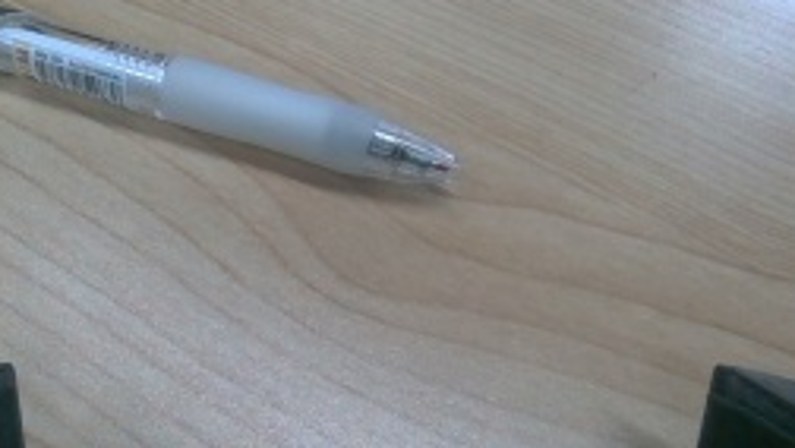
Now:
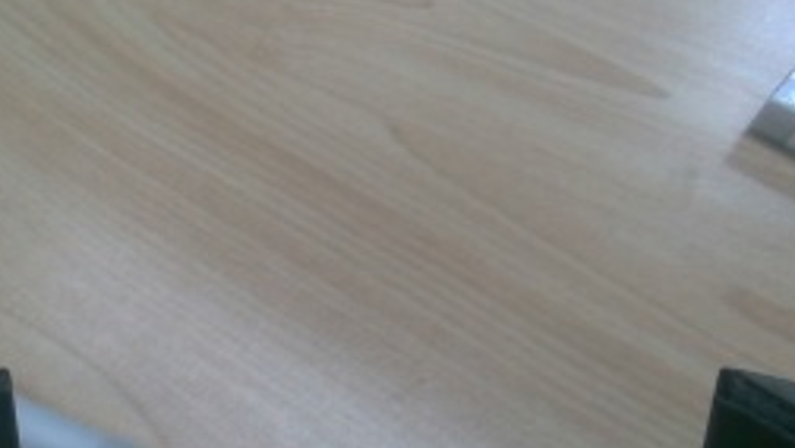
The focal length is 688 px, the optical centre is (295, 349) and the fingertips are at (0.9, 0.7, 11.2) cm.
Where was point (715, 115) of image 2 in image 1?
out of view
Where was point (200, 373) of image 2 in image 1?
[412, 73]
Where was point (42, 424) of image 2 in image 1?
[265, 93]
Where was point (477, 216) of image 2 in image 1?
out of view
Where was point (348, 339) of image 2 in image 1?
[566, 41]
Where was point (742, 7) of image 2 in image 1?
out of view
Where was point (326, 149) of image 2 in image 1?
out of view
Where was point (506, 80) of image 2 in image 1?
out of view
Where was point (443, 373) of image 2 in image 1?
[676, 69]
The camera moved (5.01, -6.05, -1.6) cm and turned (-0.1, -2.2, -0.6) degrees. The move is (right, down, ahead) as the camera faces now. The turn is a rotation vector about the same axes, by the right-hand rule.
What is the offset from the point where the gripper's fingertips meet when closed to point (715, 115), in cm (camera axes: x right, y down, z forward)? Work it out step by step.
In image 1: out of view, so can't triangulate
Depth by eye ≈ 18.1 cm
Right of the camera ≈ 11.2 cm
Down from the camera ≈ -6.2 cm
Offset = (right, down, depth) − fingertips = (11.2, -6.2, 18.1) − (0.9, 0.7, 11.2) = (10.3, -6.9, 6.9) cm
Would the fingertips close on that exact spot? no
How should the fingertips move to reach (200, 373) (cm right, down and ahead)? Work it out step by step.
In image 1: (412, 73)
Lens distortion: small
Corrected for the turn = (412, 73) rotated by (0.1, 2.2, 0.6) degrees = (442, 71)
Parallax in y = 71 − 373 = -302 px
Pixels from centre = 71 − 349 = -278 px
Depth = (focal length × move down − pixels from centre × move ahead) ÷ parallax = (688 × (-6.05) − (-278) × (-1.6)) ÷ (-302) = (-4162.4 − 444.8) ÷ (-302) = -4607.2 ÷ (-302) = 15.3 cm
Right of the camera = (x − centre x) × depth ÷ focal length = (200 − 295) × 15.3 ÷ 688 = -2.1 cm
Down from the camera = (y − centre y) × depth ÷ focal length = (373 − 349) × 15.3 ÷ 688 = 0.5 cm
Offset = (right, down, depth) − fingertips = (-2.1, 0.5, 15.3) − (0.9, 0.7, 11.2) = (-3.0, -0.2, 4.1) cm
Would the fingertips close on that exact spot? no
